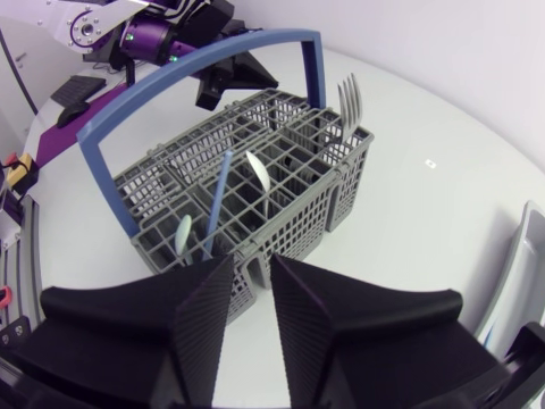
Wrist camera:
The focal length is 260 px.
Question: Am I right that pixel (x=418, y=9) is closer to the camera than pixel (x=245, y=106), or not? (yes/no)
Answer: No.

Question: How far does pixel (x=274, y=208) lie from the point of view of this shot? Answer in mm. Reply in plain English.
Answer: Pixel (x=274, y=208) sits 186 millimetres from the camera.

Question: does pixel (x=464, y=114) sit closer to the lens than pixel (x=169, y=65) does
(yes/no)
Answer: No.

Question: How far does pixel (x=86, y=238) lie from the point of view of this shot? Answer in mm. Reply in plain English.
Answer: As far as I can tell, pixel (x=86, y=238) is 319 millimetres from the camera.

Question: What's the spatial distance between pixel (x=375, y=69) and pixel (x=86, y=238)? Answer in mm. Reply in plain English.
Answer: From pixel (x=375, y=69) to pixel (x=86, y=238) it is 744 millimetres.

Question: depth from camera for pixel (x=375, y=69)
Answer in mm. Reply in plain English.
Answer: In this image, the depth of pixel (x=375, y=69) is roughly 583 millimetres.

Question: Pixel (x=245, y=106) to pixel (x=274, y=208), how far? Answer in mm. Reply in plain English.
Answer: A string stretched from pixel (x=245, y=106) to pixel (x=274, y=208) would measure 145 millimetres.

